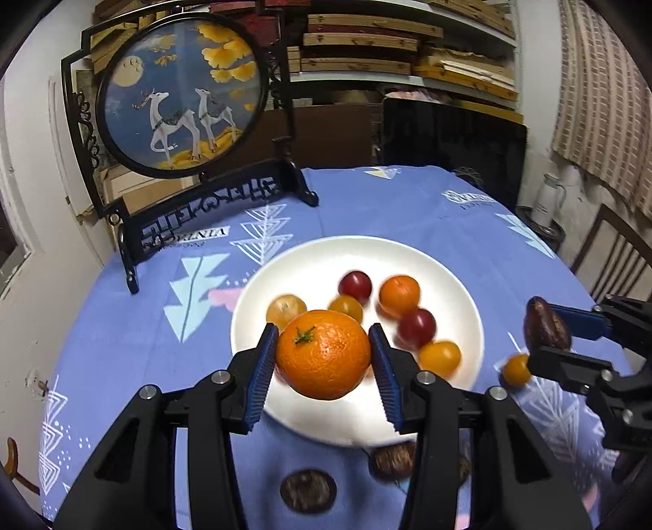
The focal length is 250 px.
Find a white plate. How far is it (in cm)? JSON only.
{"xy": [309, 271], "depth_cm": 31.6}
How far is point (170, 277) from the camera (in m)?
0.340
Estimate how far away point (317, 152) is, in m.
1.104
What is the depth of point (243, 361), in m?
0.089
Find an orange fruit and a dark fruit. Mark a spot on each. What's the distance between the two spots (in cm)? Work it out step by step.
Orange fruit: pixel (322, 350), depth ~ 9.8 cm
Dark fruit: pixel (356, 284), depth ~ 26.0 cm
Offset in the image plane ~ 3.9 cm
Depth offset = 26.0 - 9.8 = 16.2 cm
Distance = sqrt(offset in the image plane**2 + depth offset**2) = sqrt(3.9**2 + 16.2**2) = 16.7 cm
